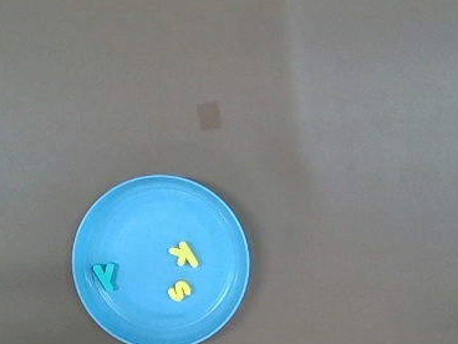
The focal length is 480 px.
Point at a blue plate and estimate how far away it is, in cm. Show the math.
Pixel: (135, 296)
Endpoints: (72, 262), (248, 262)
Span in pixels = 248 - 72 = 176 px
Real span ≈ 19.7 cm
Depth = focal length × real span / span in pixels = 480 × 19.7 / 176 = 53.7 cm
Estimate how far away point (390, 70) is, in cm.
54.6
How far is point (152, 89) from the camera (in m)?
0.548
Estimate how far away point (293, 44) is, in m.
0.544
